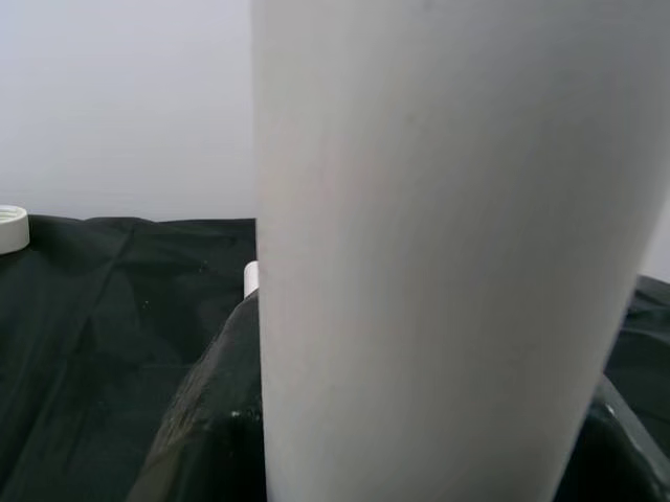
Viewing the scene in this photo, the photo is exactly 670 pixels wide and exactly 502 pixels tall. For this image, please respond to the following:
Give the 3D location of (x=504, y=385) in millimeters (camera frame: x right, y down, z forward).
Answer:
(22, 18, 54)

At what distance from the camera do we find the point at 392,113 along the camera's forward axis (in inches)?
1.74

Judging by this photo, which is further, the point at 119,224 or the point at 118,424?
the point at 119,224

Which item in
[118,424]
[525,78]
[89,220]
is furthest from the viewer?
[89,220]

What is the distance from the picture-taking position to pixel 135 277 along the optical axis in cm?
48.8

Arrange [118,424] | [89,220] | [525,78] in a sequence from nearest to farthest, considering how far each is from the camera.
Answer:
[525,78] < [118,424] < [89,220]

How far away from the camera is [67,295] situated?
1.391 ft

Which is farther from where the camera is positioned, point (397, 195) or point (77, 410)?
point (77, 410)

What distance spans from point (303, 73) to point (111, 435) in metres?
0.30

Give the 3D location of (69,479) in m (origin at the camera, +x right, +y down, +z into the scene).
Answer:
(-0.148, 0.131, 0.236)

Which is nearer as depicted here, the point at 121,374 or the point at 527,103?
the point at 527,103

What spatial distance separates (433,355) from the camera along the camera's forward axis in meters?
0.05

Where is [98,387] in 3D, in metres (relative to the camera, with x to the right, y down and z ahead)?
(-0.173, 0.105, 0.309)

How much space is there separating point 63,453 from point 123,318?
167 mm

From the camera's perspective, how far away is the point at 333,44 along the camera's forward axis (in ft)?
0.15

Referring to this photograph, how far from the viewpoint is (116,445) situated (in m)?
0.26

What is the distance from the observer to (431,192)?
1.81 inches

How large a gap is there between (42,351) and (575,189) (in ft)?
1.31

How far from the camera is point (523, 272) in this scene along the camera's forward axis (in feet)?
0.16

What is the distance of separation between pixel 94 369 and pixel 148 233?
271 mm

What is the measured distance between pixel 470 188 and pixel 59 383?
0.35 meters

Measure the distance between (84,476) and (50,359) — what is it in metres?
0.13

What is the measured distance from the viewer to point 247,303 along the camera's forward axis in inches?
3.10
